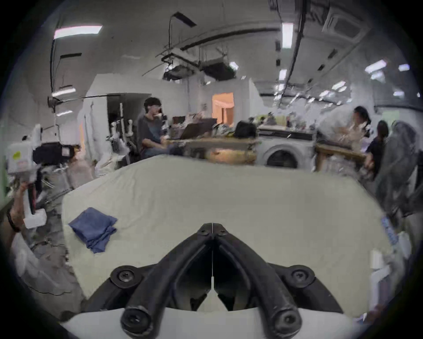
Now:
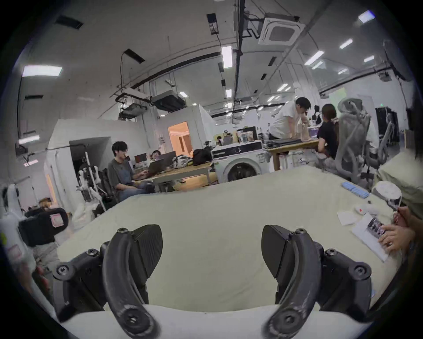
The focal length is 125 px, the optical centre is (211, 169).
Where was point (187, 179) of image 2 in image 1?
[223, 151]
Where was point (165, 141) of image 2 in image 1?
[207, 108]
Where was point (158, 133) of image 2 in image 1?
[201, 99]
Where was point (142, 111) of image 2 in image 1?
[188, 74]
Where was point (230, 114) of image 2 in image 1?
[279, 97]
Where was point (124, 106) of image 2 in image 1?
[170, 67]
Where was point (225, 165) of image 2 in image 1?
[268, 147]
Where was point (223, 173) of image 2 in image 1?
[263, 154]
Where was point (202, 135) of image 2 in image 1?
[246, 112]
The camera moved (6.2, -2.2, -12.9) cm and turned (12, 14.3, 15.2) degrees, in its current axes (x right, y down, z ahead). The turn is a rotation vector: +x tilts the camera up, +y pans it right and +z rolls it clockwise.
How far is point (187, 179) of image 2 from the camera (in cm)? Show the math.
In image 1: (223, 151)
Lens distortion: small
Corrected for the turn = (223, 151) rotated by (-12, -14.3, -15.2) degrees = (190, 179)
Parallax in x = 190 - 187 = 3 px, too small to triangulate
Estimated depth: about 208.7 cm
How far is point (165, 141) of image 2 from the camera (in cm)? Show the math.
In image 1: (207, 108)
Lens distortion: too large to triangulate
Estimated depth: about 634.5 cm
